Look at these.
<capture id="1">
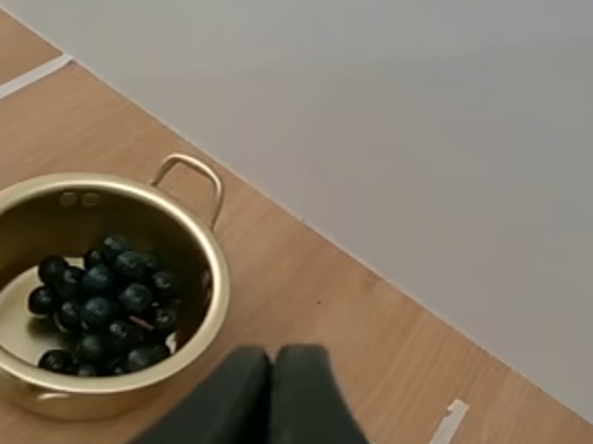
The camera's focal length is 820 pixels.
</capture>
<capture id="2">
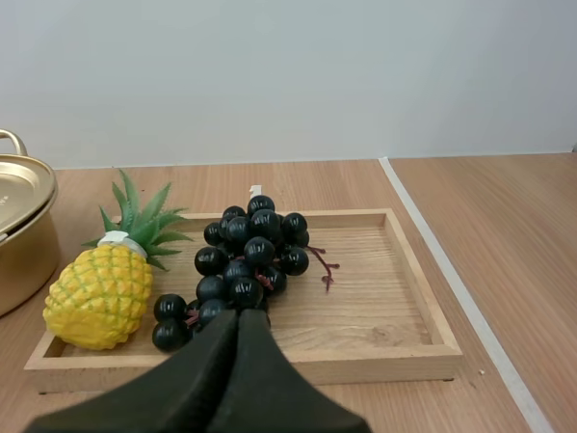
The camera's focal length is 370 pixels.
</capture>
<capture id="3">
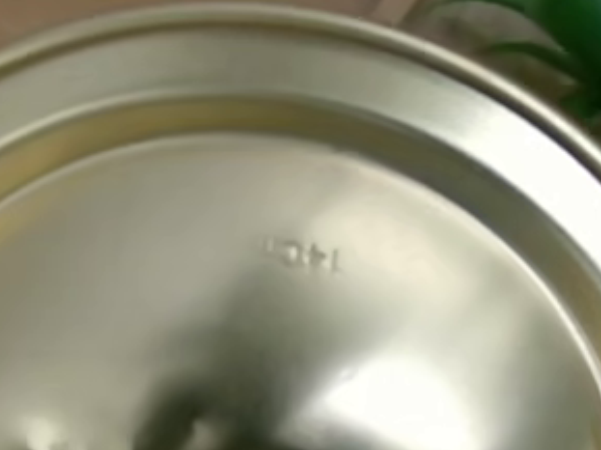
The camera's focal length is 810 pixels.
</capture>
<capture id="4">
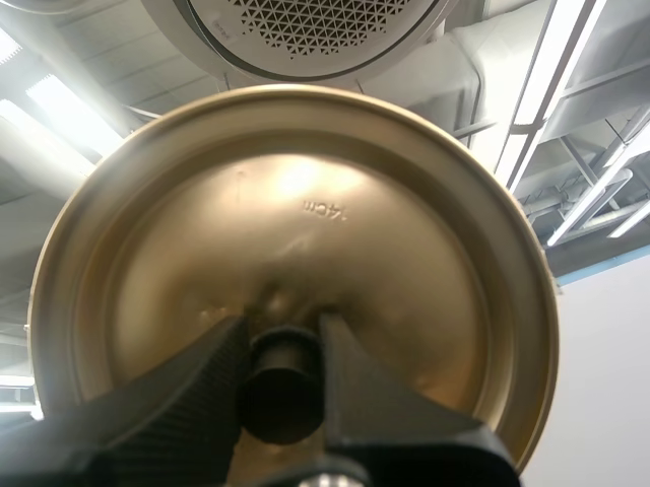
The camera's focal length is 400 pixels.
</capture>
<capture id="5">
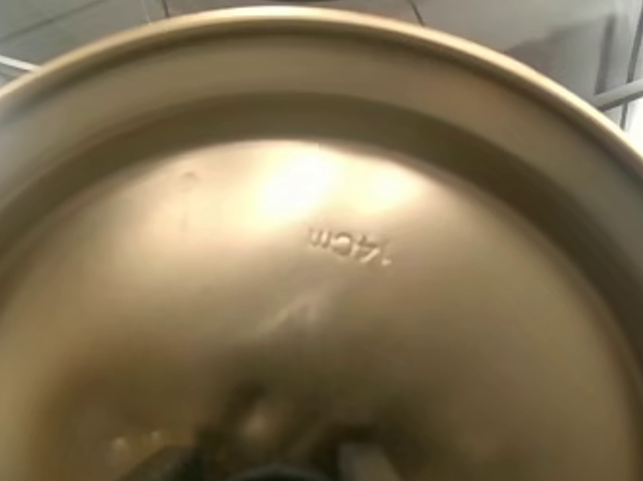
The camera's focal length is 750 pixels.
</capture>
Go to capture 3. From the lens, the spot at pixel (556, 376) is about 13 cm away.
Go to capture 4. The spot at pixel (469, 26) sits 180 cm from the camera.
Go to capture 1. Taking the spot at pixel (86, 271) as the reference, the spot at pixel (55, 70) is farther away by 19 cm.
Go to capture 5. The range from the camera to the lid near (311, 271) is 14 cm.
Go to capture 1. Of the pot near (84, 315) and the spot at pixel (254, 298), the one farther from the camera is the spot at pixel (254, 298).
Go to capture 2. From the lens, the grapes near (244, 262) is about 25 cm away.
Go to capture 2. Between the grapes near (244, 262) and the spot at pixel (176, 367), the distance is 18 cm.
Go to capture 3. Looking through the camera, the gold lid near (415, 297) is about 13 cm away.
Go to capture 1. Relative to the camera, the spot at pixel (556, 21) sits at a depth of 48 cm.
